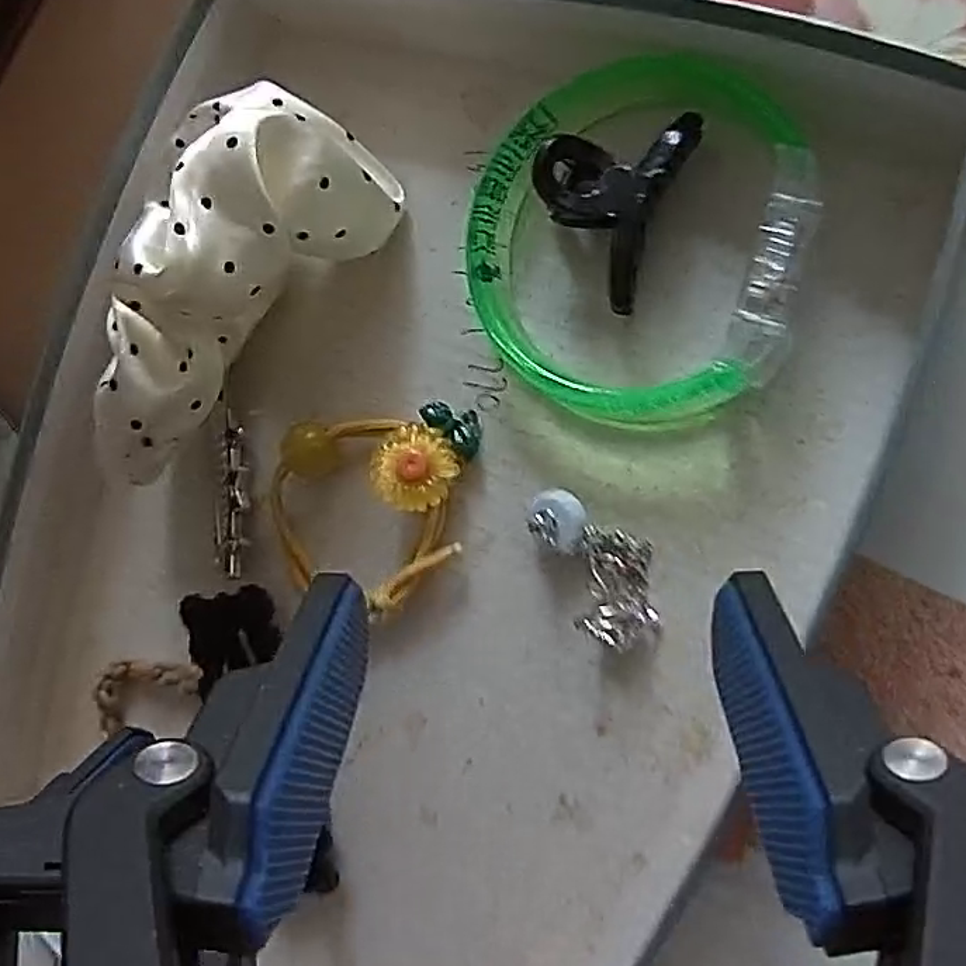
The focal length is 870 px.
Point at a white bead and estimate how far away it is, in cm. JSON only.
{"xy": [554, 513], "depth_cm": 17.4}
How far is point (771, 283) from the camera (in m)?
0.153
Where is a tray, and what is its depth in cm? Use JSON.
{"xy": [530, 799], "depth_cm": 17.2}
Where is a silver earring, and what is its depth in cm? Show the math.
Position in the image: (625, 615)
Endpoints: (567, 491), (641, 644)
Apparent size = √((641 − 567)² + (644 − 491)²) = 170 px
Real size ≈ 3.5 cm
Depth = focal length × real size / apparent size = 870 × 3.5 / 170 = 17.9 cm
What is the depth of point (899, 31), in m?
0.167
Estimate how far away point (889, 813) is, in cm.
7.1
